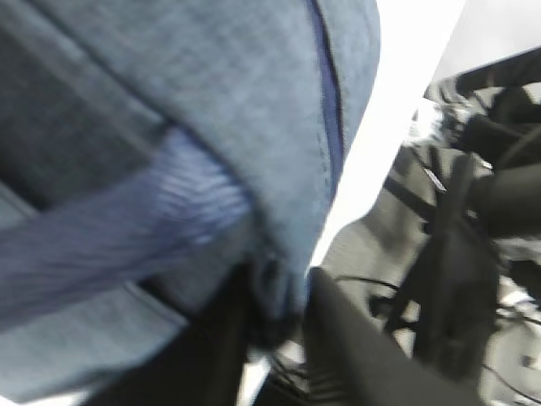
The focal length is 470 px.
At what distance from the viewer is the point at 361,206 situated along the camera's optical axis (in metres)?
0.397

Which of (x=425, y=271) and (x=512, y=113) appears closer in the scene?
(x=425, y=271)

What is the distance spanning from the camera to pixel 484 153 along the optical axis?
3.359 feet

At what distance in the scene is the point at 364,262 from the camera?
4.472ft

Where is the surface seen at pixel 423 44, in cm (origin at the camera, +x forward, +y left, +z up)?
(49.3, -16.1, 16.7)

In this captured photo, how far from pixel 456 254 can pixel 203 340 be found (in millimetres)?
443

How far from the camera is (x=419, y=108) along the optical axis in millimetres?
974

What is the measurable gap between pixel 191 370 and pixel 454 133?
1.087 meters

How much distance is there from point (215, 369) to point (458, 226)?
0.455 m

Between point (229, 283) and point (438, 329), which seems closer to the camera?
point (229, 283)

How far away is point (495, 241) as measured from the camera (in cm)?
49.7

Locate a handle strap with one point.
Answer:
(111, 235)

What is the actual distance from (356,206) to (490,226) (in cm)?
18.1

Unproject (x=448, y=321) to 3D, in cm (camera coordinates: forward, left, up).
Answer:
(46.0, -17.1, -11.3)

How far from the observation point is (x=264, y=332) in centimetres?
11.0

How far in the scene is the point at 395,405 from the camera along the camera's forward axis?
0.063 meters

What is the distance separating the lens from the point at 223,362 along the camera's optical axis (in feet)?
0.251
